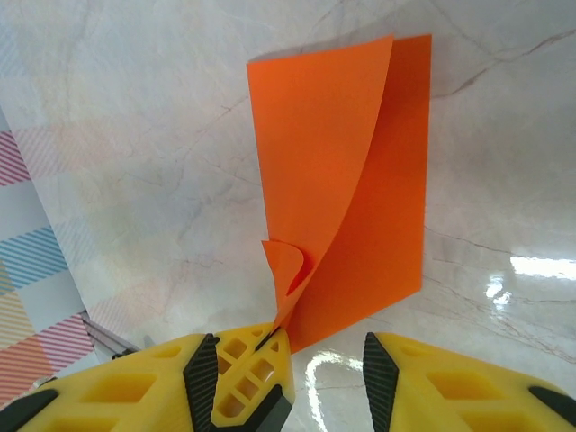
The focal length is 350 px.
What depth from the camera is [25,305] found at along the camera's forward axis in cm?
61.3

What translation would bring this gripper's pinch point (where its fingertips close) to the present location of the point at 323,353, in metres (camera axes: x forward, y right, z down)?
(0.128, 0.023, 0.050)

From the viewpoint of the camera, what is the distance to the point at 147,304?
1.335 feet

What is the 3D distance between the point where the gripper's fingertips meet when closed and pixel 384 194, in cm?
8.6

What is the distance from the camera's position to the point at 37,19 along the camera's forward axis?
341 millimetres

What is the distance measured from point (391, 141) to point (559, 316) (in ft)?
0.29

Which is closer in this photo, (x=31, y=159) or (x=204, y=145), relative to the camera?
(x=204, y=145)

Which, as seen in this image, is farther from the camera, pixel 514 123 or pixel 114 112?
pixel 114 112

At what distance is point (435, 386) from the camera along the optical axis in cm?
6.7

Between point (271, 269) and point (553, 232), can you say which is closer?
point (553, 232)

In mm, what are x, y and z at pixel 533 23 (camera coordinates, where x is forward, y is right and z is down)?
(103, 73, -57)

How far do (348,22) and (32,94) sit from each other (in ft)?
1.45

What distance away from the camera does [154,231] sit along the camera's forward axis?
32.6cm

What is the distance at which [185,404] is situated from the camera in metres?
0.07

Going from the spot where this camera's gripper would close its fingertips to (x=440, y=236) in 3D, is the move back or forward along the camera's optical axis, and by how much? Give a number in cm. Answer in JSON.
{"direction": "forward", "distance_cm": 5.2}

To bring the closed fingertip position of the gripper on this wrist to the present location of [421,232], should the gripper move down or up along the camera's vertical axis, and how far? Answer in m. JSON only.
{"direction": "up", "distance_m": 0.029}

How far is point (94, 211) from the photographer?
417 mm

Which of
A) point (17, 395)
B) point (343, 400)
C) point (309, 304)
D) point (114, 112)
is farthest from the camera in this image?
point (17, 395)

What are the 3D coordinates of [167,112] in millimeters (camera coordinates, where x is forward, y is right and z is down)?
(246, -81, -73)

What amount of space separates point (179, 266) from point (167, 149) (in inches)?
4.30

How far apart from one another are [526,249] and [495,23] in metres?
0.08

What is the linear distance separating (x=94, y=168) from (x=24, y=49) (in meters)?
0.16

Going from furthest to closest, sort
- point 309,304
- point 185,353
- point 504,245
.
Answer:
point 309,304
point 504,245
point 185,353

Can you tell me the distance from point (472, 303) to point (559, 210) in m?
0.05

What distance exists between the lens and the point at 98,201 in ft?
1.30

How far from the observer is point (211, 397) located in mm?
89

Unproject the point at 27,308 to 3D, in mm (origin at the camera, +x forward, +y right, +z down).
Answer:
(615, -450, 160)
